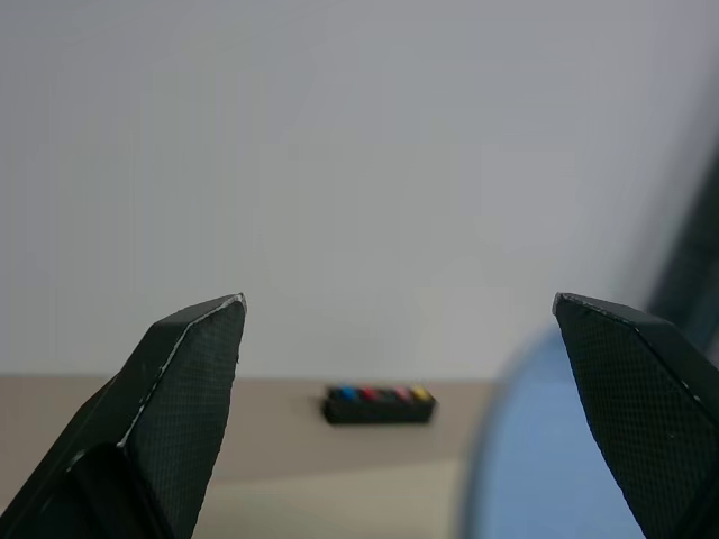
Can you tell how far the surface at column 571, row 319 is from the camera in cm? Answer in JSON.
=> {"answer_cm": 9.6}
Range to the surface at column 691, row 449 in cm? Answer in JSON.
=> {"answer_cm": 6.2}
Looking at this photo, what's the depth of the surface at column 163, row 520 in cm? Answer in JSON.
=> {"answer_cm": 6.2}
